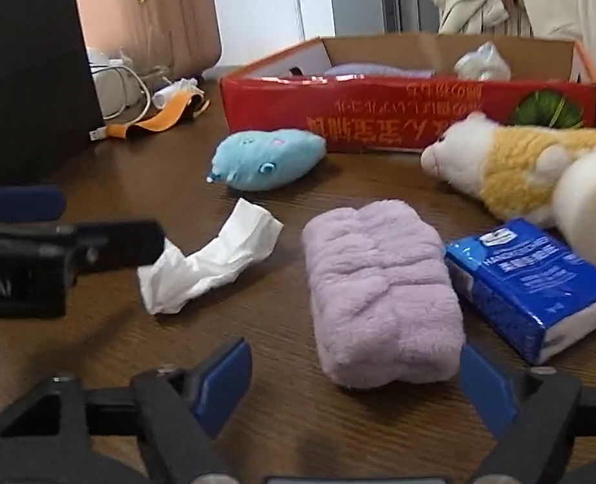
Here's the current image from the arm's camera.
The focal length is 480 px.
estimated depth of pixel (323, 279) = 19.3cm
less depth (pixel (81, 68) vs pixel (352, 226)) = pixel (352, 226)
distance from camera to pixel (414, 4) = 377.7cm
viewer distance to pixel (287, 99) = 39.8cm
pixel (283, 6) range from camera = 285.4cm
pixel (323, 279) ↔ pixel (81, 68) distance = 51.7cm
